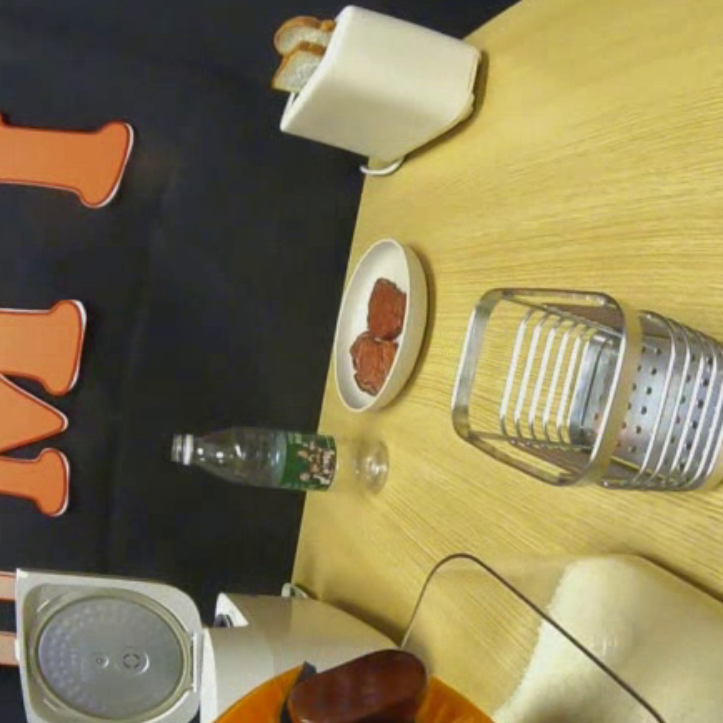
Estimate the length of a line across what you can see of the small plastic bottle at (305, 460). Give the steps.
Physical span ≈ 21.7 cm
Edges: (171, 448), (385, 468)
Span in the image = √((385 − 171)² + (468 − 448)²) = 215 px
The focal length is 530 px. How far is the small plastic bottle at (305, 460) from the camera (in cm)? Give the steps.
Distance from the camera = focal length × physical span ÷ span in the image = 530 × 21.7 ÷ 215 = 53.5 cm
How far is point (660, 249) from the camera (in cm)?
23.8
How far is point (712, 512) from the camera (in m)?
0.204
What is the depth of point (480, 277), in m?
0.419
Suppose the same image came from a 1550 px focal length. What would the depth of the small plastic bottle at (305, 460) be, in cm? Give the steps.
Distance from the camera = focal length × physical span ÷ span in the image = 1550 × 21.7 ÷ 215 = 156.4 cm
